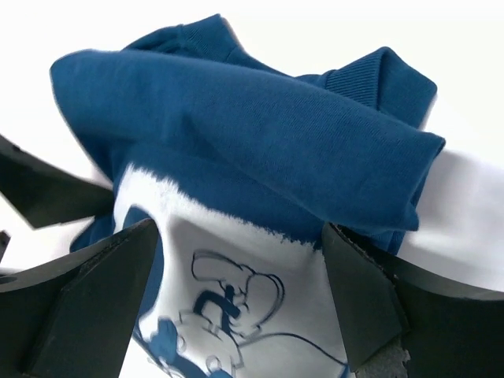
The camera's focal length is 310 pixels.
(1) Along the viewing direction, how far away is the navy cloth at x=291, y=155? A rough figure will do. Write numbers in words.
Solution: One hundred eighteen millimetres
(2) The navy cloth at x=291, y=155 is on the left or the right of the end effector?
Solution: Right
